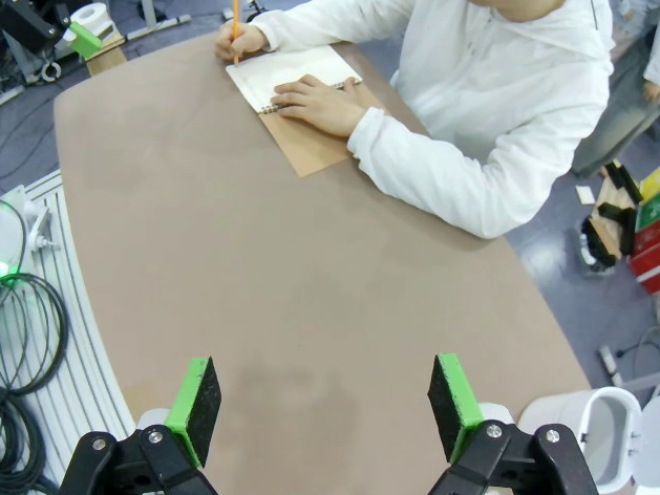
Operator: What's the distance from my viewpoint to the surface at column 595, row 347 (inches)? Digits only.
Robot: 59.6
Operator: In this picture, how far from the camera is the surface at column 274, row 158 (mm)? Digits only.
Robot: 563
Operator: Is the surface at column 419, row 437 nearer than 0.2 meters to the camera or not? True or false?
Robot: false
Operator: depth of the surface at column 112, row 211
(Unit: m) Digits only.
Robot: 0.492
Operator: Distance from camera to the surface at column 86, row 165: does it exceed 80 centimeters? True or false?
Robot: false
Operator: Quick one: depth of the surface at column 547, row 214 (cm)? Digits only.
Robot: 175.9
